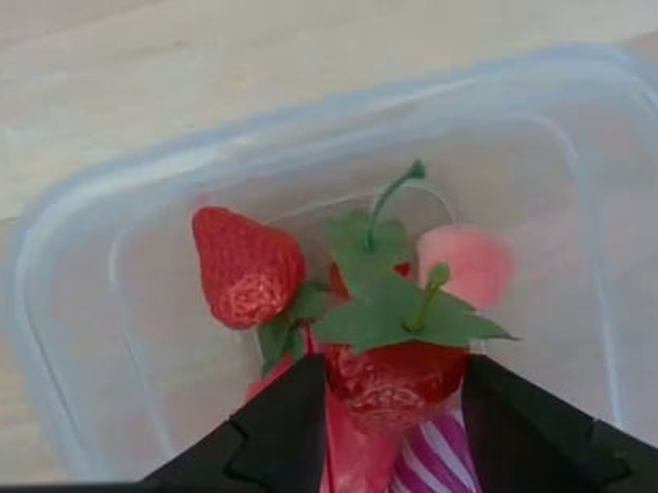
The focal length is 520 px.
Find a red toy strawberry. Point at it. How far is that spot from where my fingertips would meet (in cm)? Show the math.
Where the fingertips would meet: at (400, 382), depth ≈ 11.0 cm
Red toy strawberry: at (396, 334), depth ≈ 10.5 cm
Forward = object depth - fingertip depth = 10.5 - 11.0 = -0.5 cm
Right of the fingertips ≈ -0.1 cm
Down from the fingertips ≈ -1.0 cm
Straight-line distance = sqrt(forward^2 + right^2 + down^2) = sqrt((-0.5)^2 + (-0.1)^2 + (-1.0)^2) = 1.1 cm
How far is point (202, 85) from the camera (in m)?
0.159
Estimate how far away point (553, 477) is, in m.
0.068
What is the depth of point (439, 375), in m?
0.103
